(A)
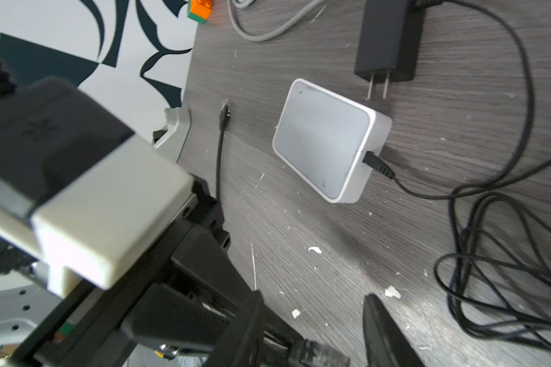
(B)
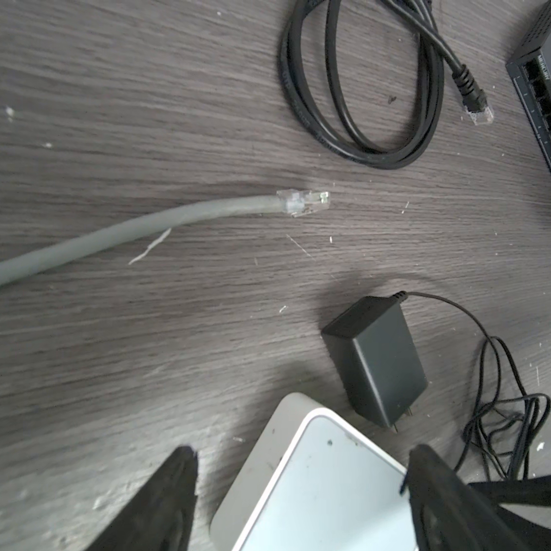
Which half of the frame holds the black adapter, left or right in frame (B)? right
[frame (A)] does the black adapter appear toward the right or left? right
